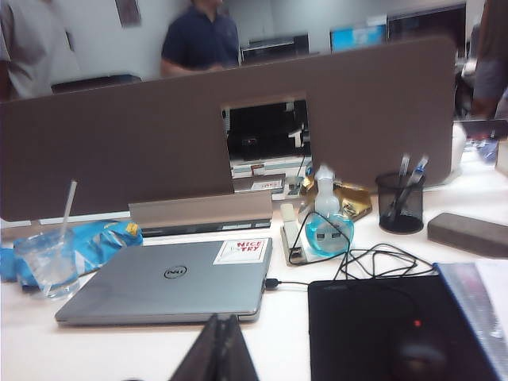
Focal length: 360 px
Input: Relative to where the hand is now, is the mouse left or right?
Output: right
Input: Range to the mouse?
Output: Approximately 384mm.
